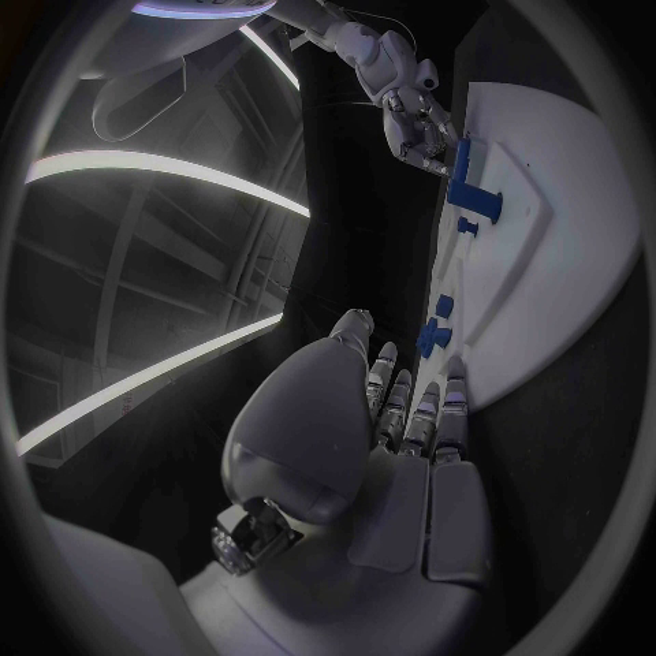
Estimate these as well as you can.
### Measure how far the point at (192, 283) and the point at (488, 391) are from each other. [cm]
260.8 cm or so.

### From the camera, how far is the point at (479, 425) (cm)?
8.0 cm or so.

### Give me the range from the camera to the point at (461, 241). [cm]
17.5 cm, roughly.

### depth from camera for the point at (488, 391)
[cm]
Roughly 7.3 cm.

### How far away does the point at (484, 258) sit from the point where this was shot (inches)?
It's about 3.8 in away.

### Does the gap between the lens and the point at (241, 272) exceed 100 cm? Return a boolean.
true

